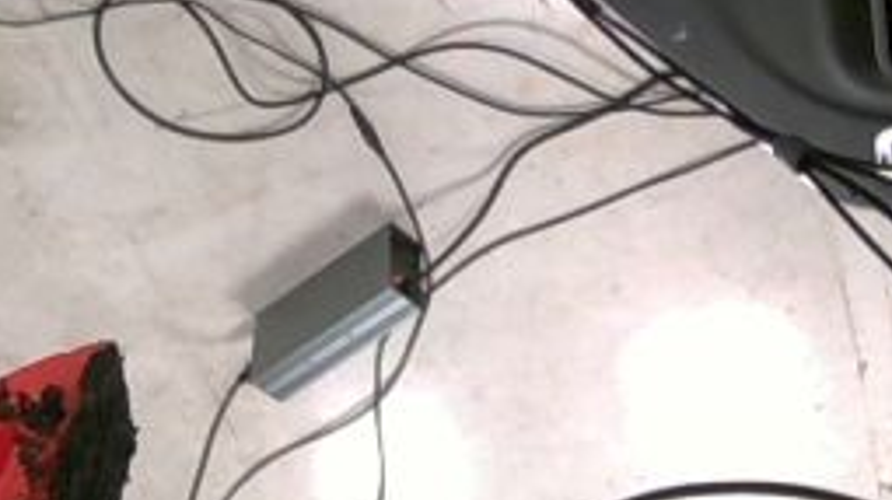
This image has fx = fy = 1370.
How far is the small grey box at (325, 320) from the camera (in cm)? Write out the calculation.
Actual span ≈ 23.9 cm
Edge pixels: (249, 372), (418, 259)
Span in pixels = √((418 - 249)² + (372 - 259)²) = 203 px
Depth = focal length × actual span / span in pixels = 1370 × 23.9 / 203 = 161.3 cm
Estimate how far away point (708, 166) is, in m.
1.565
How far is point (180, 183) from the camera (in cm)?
150.3
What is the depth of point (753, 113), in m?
1.057
